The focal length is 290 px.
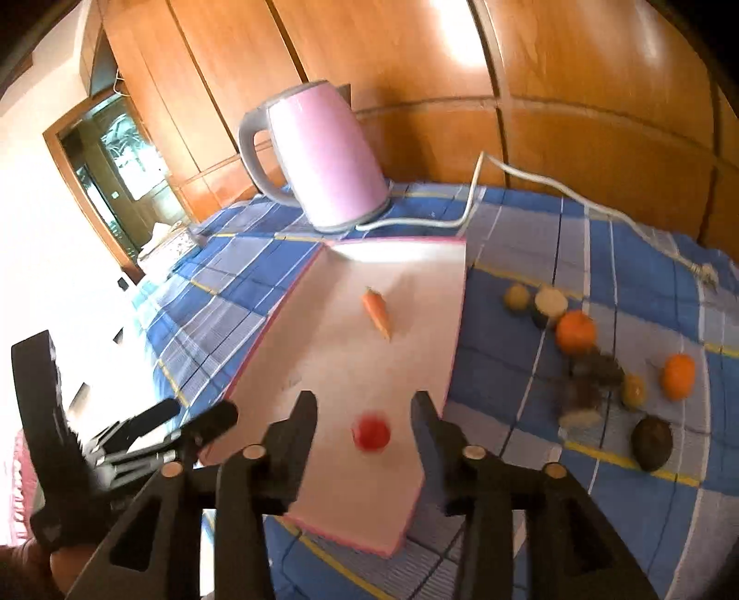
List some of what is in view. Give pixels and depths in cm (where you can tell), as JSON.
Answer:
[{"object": "red fruit", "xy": [371, 432]}, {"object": "blue cloth", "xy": [508, 369], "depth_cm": 21.0}, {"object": "dark avocado", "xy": [652, 443]}, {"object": "carrot", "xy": [378, 312], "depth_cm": 26.9}]

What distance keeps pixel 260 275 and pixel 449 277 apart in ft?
0.968

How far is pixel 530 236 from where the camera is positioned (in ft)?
0.999

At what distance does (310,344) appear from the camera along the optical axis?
0.941ft

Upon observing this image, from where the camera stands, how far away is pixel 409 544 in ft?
0.464

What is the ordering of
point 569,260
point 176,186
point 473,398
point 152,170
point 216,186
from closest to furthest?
point 473,398 < point 569,260 < point 216,186 < point 176,186 < point 152,170

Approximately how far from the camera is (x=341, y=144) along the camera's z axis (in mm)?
345

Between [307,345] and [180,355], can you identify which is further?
[180,355]

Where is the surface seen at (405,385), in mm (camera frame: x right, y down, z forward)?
(34, 52, 224)

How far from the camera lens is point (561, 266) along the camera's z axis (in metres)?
0.260

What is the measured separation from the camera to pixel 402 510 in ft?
0.521

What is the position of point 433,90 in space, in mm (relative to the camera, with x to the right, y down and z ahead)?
(113, -377, 338)

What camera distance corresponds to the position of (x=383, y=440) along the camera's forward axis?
178 mm

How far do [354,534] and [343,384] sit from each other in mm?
128

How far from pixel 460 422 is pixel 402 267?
0.636 feet

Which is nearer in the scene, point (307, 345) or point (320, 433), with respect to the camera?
point (320, 433)

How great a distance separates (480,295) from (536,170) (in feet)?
0.922

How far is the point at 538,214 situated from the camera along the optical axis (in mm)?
325
